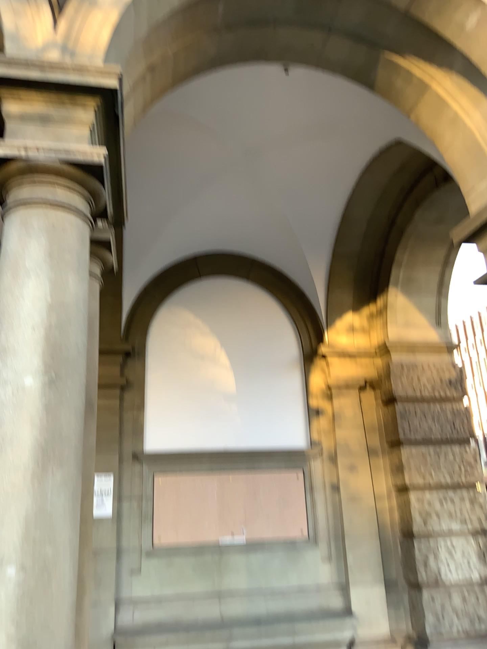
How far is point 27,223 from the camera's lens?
221 cm

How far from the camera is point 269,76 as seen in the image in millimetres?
4375

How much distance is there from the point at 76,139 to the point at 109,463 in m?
1.58

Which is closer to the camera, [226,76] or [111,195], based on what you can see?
[111,195]

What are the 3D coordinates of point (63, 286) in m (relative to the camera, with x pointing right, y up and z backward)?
(-0.71, 0.12, -2.13)

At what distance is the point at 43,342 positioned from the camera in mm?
2010

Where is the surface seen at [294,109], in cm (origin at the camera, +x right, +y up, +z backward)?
(45, 182, -468)

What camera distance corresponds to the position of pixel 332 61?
13.5ft

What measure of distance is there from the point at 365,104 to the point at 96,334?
3.05 m

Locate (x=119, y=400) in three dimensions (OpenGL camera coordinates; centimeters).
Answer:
(-65, -44, -286)

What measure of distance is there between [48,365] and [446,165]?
11.2 feet

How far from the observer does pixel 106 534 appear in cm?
258

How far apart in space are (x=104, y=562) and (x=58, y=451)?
0.88 m

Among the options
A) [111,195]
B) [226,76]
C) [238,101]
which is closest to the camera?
[111,195]

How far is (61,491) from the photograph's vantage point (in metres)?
1.93

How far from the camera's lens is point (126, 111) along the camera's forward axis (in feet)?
11.2

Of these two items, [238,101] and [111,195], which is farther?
[238,101]

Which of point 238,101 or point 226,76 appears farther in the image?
point 238,101

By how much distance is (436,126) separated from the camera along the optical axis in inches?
157

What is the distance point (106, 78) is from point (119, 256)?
100cm

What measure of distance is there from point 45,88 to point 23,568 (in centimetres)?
193

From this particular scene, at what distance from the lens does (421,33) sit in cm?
367

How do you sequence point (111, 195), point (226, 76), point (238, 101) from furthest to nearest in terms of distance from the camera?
point (238, 101) → point (226, 76) → point (111, 195)
